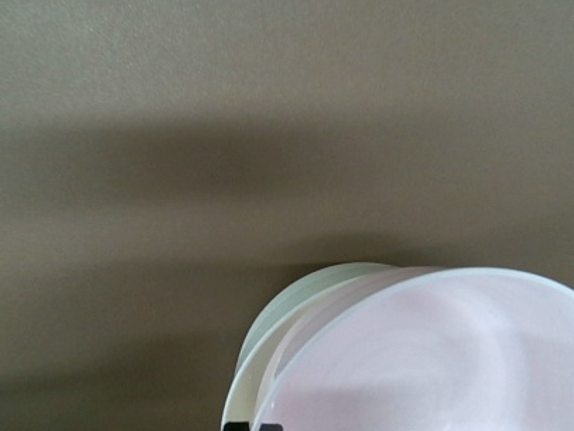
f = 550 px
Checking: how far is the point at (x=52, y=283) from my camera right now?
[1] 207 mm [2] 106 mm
[1]

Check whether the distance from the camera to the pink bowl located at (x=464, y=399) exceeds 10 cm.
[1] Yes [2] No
[1]

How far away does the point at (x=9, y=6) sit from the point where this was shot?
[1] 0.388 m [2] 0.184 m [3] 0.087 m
[2]

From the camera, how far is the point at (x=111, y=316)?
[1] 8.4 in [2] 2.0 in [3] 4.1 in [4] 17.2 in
[1]

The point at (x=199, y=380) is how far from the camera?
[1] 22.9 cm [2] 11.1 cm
[1]

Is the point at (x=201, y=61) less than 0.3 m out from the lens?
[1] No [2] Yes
[2]

